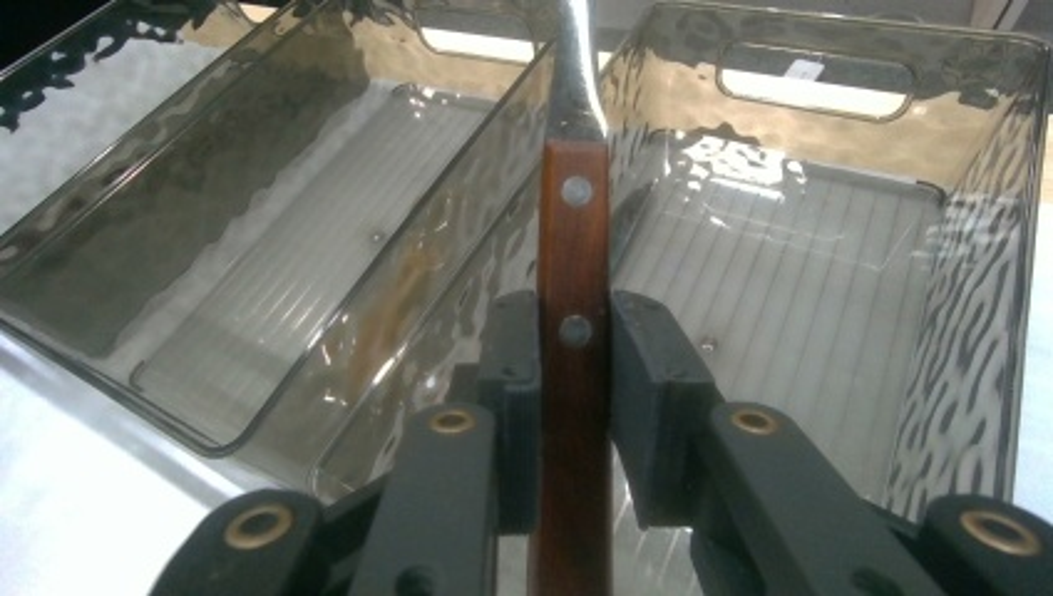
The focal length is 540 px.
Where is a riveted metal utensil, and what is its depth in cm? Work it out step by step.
Position in the image: (572, 249)
Endpoints: (540, 298), (607, 298)
Apparent size = 607 - 540 = 67 px
True size ≈ 1.1 cm
Distance from the camera = focal length × true size / apparent size = 540 × 1.1 / 67 = 8.9 cm
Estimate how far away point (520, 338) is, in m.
0.080
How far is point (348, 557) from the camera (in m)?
0.062
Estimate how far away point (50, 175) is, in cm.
36.4
